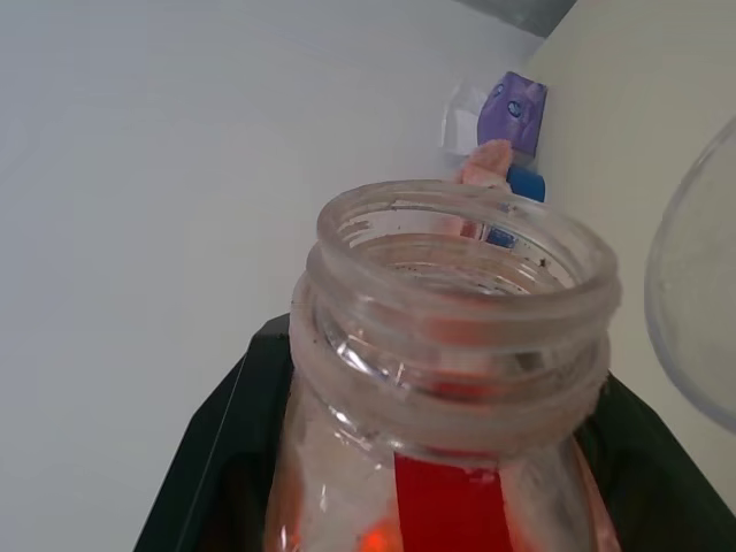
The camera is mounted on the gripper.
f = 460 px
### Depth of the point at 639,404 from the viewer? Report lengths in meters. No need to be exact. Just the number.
0.07

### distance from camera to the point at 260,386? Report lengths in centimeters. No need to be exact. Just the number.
7

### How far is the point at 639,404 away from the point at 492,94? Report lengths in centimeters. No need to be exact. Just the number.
61

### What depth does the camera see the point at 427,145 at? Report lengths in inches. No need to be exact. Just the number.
26

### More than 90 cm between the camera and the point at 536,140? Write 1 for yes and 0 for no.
0

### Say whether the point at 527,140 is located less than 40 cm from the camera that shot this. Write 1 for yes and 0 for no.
0

